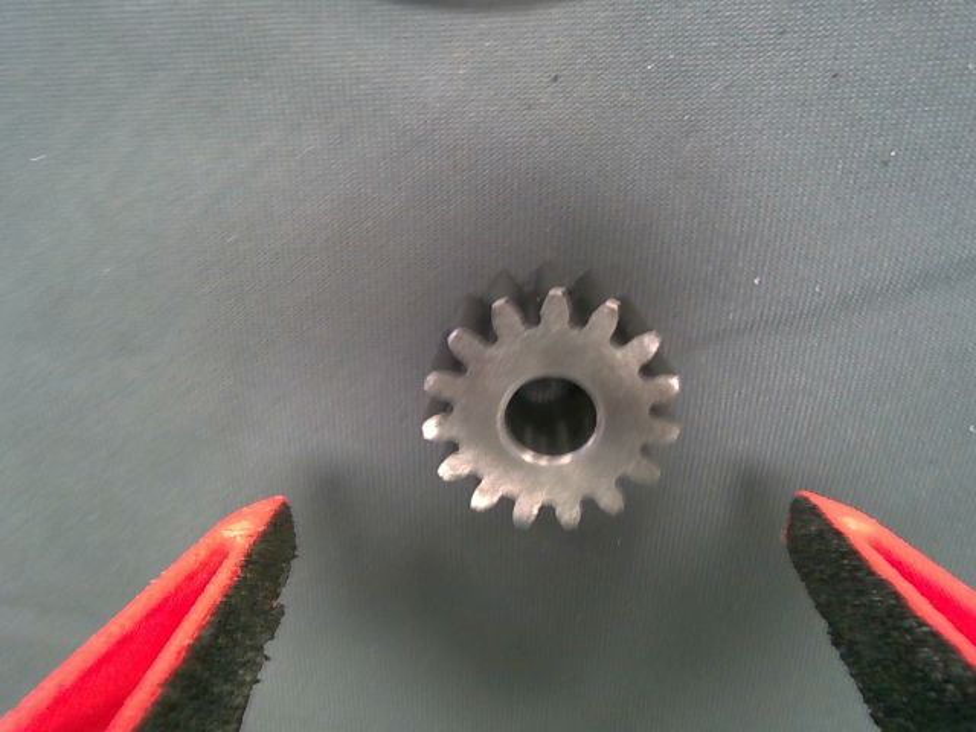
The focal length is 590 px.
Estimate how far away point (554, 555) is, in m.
0.134
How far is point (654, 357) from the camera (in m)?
0.114
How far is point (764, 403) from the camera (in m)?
0.119
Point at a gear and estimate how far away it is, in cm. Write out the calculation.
Pixel: (551, 418)
Endpoints: (449, 404), (655, 411)
Size in the image = √((655 - 449)² + (411 - 404)²) = 206 px
True size ≈ 3.3 cm
Depth = focal length × true size / size in the image = 590 × 3.3 / 206 = 9.5 cm
